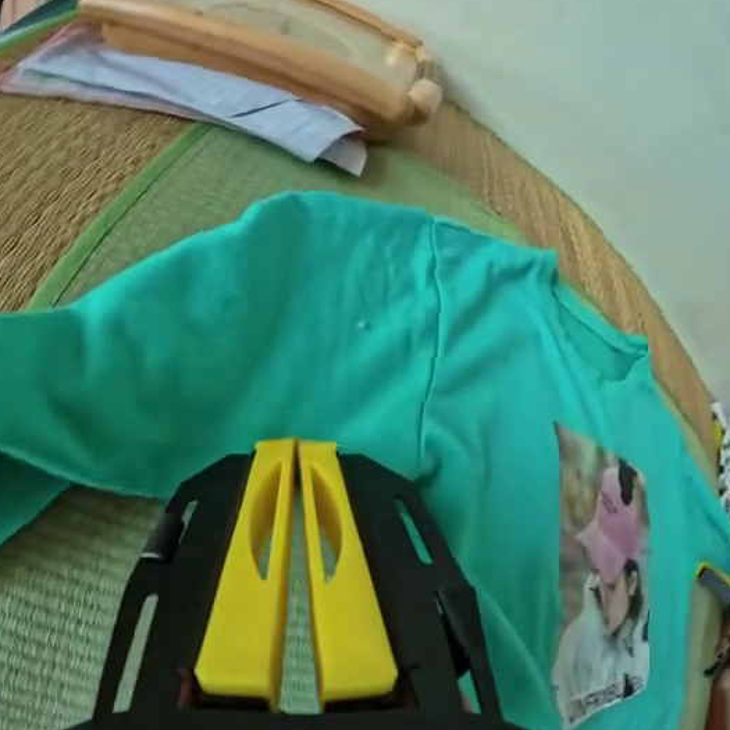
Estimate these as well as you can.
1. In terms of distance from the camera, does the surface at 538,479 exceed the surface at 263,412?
Yes
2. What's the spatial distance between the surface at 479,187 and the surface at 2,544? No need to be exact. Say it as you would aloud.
Sixty-seven centimetres
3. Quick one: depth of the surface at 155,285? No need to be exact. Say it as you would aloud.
Twenty centimetres
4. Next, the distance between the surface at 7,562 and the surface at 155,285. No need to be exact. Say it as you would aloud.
Seventeen centimetres
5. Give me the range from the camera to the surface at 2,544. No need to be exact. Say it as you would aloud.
Twelve centimetres
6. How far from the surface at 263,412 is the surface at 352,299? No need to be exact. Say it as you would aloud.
Thirteen centimetres
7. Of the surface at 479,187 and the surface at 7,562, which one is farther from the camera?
The surface at 479,187
